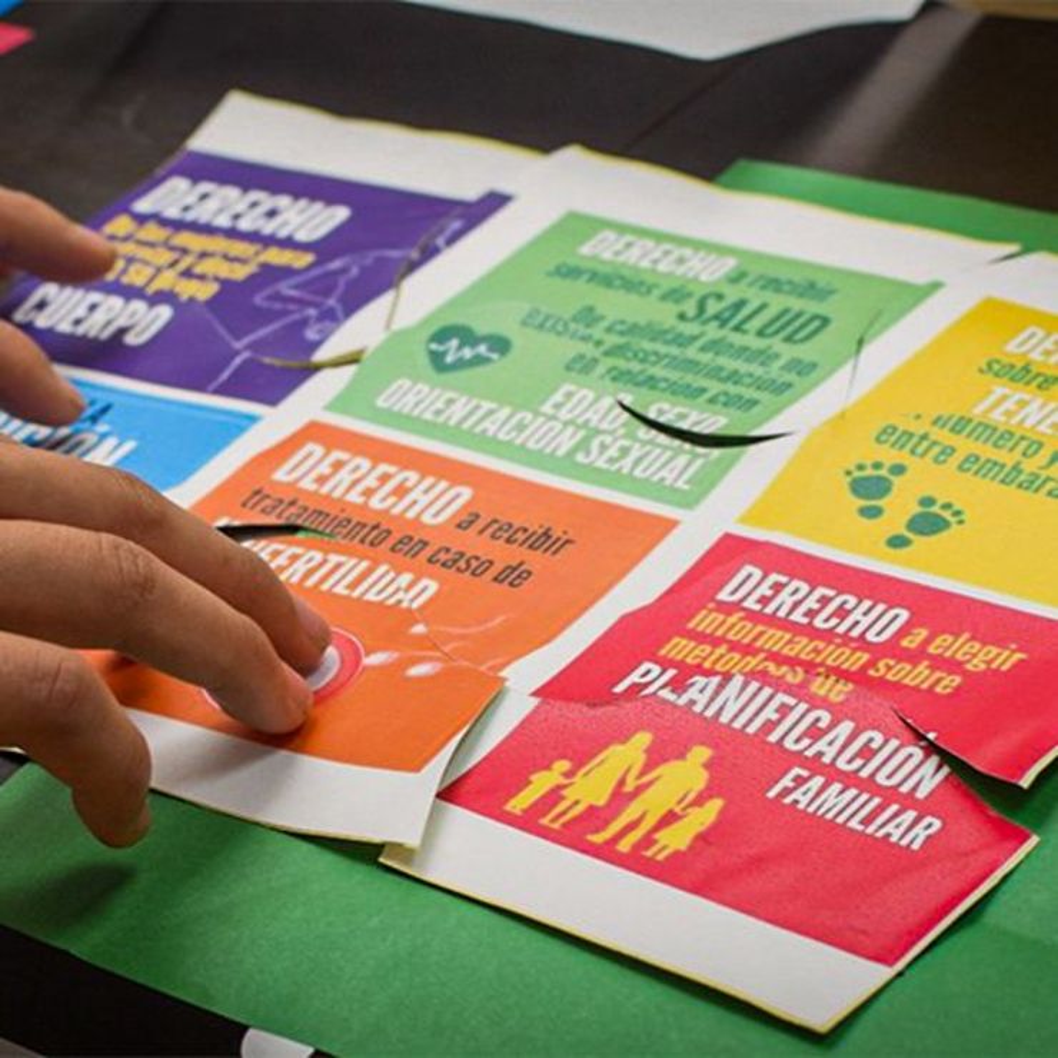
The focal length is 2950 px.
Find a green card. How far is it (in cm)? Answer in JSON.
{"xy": [622, 346], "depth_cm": 56.1}
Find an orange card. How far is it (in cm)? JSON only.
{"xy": [411, 585], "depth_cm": 50.2}
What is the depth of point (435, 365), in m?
0.56
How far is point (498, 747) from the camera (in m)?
0.46
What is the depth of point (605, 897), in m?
0.44
